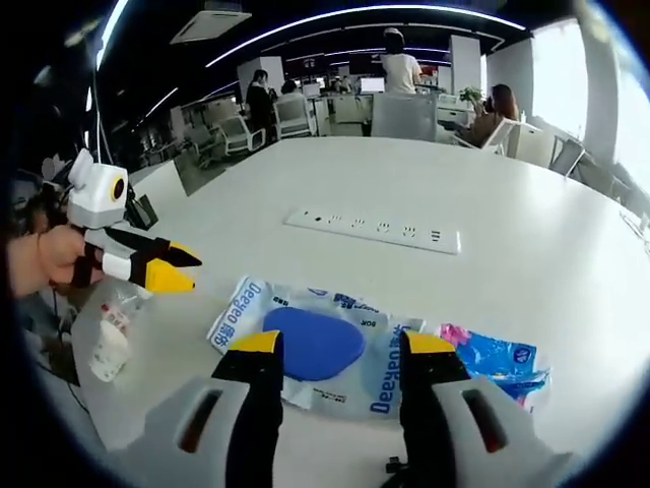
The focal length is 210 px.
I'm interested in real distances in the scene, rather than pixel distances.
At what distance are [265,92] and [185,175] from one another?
2.66 meters

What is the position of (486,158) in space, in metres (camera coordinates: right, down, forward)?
(0.520, -0.273, 0.575)

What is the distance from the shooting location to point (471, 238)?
290 millimetres

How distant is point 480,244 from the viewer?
0.910 feet

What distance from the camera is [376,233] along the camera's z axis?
324mm

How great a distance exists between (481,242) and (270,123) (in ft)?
10.31

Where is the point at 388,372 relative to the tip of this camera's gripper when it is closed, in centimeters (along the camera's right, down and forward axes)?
(3.0, 5.4, 1.7)

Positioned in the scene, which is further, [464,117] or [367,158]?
[464,117]

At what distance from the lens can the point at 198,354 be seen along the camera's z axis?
18.8 cm

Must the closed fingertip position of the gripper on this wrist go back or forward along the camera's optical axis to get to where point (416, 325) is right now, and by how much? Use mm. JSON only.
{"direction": "forward", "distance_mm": 47}

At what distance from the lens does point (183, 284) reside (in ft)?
0.48

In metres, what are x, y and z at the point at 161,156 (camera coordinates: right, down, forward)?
(-4.237, -1.946, 3.592)

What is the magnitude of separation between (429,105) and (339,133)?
10.853 ft

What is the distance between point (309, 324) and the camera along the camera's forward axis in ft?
0.66

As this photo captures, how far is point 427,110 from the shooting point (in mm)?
1151

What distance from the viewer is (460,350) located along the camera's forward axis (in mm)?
160

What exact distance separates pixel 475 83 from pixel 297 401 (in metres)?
6.16

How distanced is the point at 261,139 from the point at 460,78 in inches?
191.37

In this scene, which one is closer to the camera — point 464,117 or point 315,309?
point 315,309

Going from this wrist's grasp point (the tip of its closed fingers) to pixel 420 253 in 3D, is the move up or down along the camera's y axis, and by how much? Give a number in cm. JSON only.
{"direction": "up", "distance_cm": 3.2}

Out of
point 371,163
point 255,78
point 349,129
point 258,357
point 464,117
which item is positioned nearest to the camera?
point 258,357

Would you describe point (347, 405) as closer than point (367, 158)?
Yes

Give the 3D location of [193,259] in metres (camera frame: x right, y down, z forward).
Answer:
(-0.177, 0.028, 0.219)

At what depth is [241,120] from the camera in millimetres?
2326

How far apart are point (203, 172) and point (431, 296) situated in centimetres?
451.0

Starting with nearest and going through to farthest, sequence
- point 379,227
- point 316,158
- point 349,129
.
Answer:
point 379,227, point 316,158, point 349,129

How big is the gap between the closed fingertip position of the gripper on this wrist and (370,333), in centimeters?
7.2
